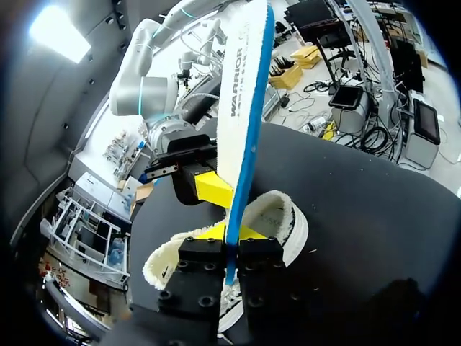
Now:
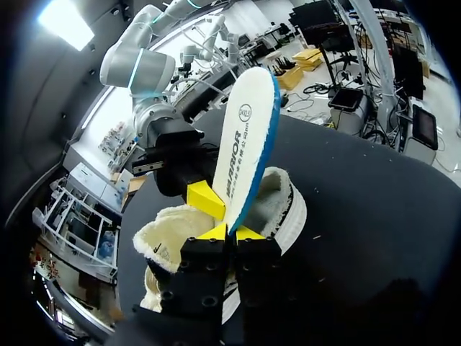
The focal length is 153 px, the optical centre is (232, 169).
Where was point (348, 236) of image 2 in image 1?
[344, 249]
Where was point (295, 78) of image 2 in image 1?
[295, 77]
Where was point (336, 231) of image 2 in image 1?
[333, 244]
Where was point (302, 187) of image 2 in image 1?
[303, 204]
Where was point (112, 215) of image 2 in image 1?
[121, 222]
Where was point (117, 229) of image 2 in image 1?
[126, 236]
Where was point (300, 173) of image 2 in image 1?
[300, 191]
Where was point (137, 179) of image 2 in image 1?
[144, 186]
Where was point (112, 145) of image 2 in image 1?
[116, 153]
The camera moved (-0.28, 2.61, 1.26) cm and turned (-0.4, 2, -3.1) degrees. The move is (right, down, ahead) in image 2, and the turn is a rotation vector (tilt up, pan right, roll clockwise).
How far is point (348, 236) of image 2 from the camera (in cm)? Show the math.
Match in image 1: (344, 249)
Lens distortion: too large to triangulate
Depth ≈ 10.4 cm
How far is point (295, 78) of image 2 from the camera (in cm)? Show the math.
Match in image 1: (295, 77)
Lens distortion: too large to triangulate
Depth ≈ 178.6 cm
